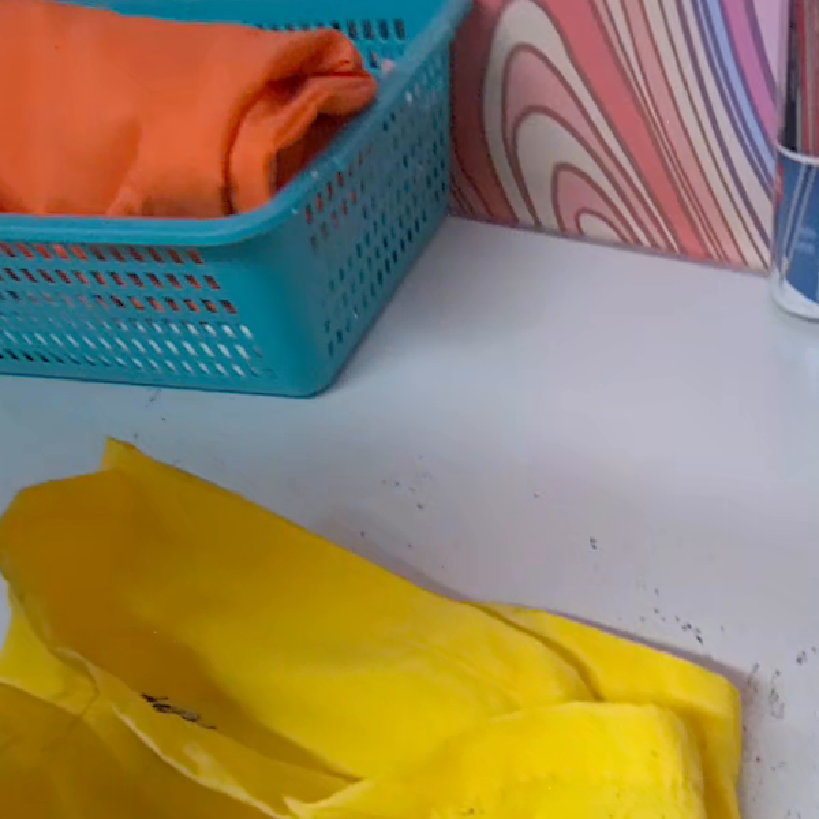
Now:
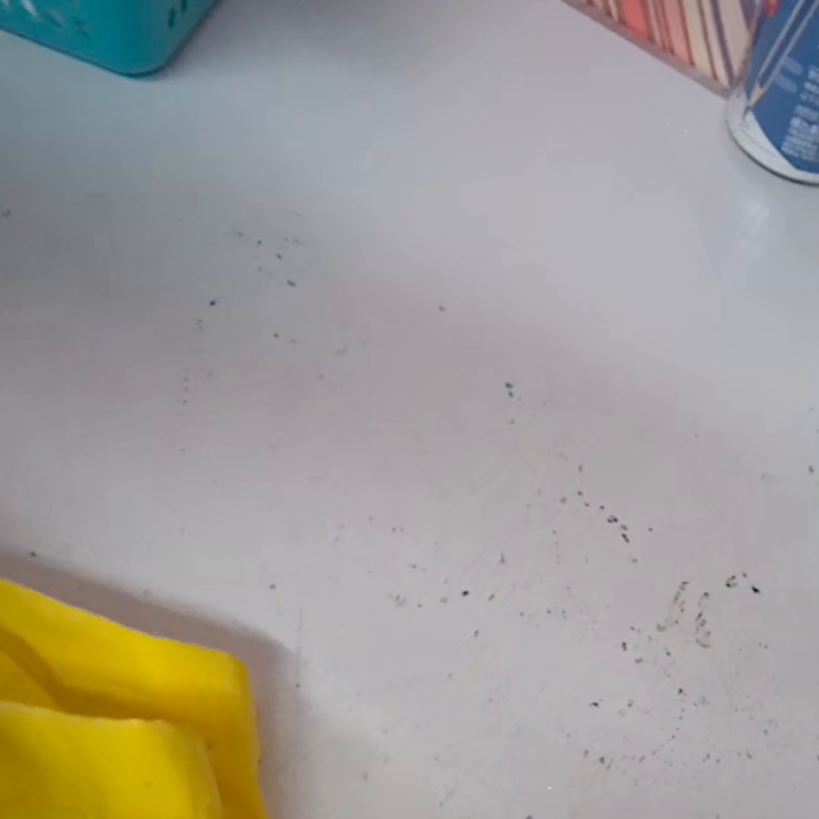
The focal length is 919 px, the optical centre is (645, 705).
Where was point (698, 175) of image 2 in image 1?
[749, 342]
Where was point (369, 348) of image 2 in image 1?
[480, 539]
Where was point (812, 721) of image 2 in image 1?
out of view
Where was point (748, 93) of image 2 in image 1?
[780, 266]
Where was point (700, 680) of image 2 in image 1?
[778, 747]
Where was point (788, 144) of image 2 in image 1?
out of view
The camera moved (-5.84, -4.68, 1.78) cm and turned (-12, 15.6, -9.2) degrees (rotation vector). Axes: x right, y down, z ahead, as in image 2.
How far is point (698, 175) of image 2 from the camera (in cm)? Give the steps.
Match in image 1: (749, 342)
Lens distortion: small, but non-square pixels can throw off triangulation
Depth ≈ 40.9 cm
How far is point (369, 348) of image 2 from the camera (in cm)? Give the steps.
Match in image 1: (480, 539)
Lens distortion: small, but non-square pixels can throw off triangulation
Depth ≈ 33.3 cm
